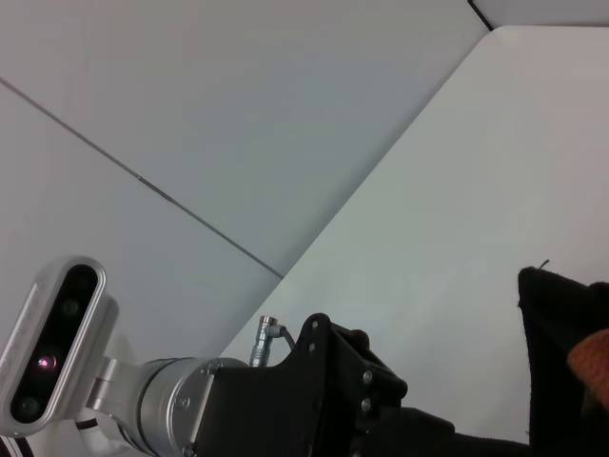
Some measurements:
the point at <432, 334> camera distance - 49.8 cm
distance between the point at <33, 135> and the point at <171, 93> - 14.3 cm
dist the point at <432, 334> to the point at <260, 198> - 28.9 cm
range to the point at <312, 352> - 25.2 cm
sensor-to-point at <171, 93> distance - 61.7 cm
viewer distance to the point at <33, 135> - 58.1 cm
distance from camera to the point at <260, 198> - 69.7 cm
